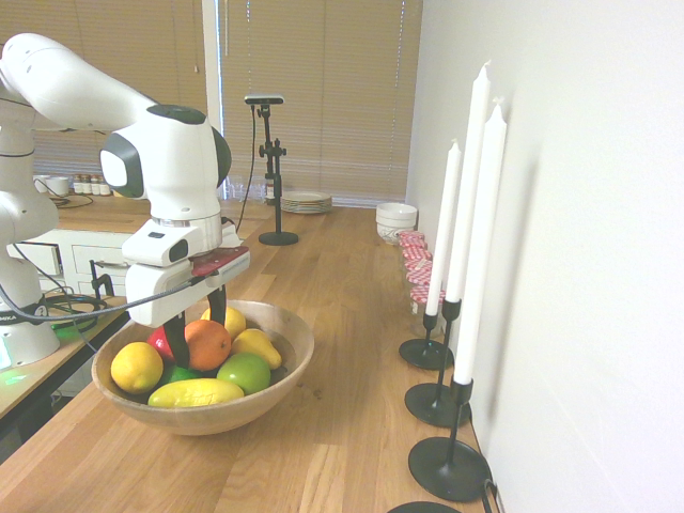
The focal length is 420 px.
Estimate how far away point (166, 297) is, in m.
0.521
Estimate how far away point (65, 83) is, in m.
0.623
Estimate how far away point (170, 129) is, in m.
0.481
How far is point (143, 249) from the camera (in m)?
0.487
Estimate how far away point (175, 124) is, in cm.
48.1
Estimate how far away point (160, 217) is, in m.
0.517
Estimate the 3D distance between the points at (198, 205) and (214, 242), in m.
0.054
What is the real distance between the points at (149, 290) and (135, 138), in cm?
18.9
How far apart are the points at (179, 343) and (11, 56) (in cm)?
51.6
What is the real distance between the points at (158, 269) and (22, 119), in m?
0.502
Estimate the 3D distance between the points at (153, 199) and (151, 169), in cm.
4.0
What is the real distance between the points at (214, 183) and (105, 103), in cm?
28.3
